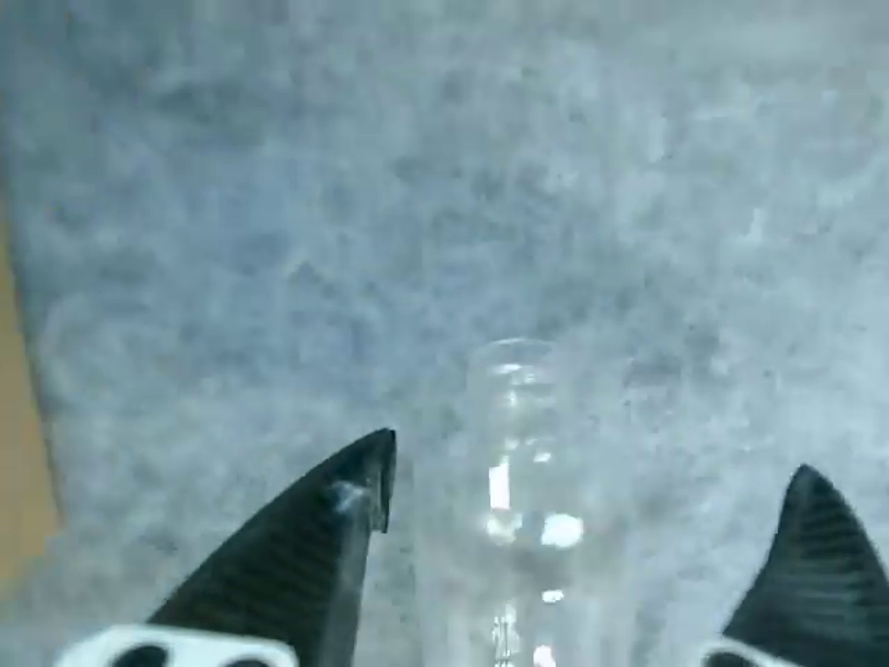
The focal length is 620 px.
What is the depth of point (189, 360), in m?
0.13
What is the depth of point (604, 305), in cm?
12.3
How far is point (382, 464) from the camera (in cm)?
10.9
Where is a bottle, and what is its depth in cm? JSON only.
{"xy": [522, 549], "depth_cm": 14.4}
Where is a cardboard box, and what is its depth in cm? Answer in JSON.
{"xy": [29, 517], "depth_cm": 12.7}
